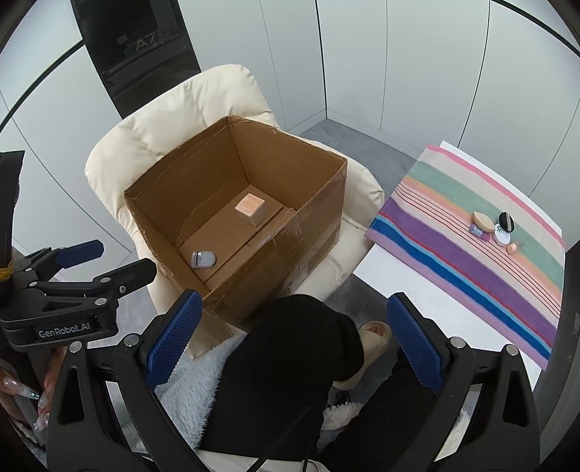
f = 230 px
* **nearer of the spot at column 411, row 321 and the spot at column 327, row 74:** The spot at column 411, row 321
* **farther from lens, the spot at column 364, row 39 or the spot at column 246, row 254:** The spot at column 364, row 39
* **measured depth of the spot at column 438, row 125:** 85.7cm
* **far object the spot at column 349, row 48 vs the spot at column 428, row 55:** The spot at column 349, row 48
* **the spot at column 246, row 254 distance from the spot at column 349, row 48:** 118.0cm
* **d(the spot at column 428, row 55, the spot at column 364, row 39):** 34.5cm
